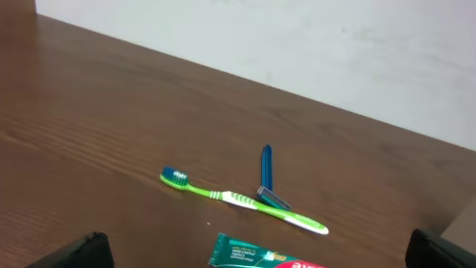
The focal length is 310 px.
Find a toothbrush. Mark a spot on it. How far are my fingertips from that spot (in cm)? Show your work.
Where the fingertips would meet: pixel (248, 246), depth ≈ 9.5 cm
Toothbrush: pixel (174, 178), depth ≈ 32.8 cm
Forward = object depth - fingertip depth = 32.8 - 9.5 = 23.3 cm
Right of the fingertips ≈ -8.1 cm
Down from the fingertips ≈ 1.0 cm
Straight-line distance = √(forward² + right² + down²) = √(23.3² + (-8.1)² + 1.0²) = 24.7 cm
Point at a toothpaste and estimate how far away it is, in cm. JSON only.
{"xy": [237, 255], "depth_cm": 26.8}
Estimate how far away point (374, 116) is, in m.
0.611
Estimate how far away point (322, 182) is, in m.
0.404
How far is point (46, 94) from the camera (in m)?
0.413
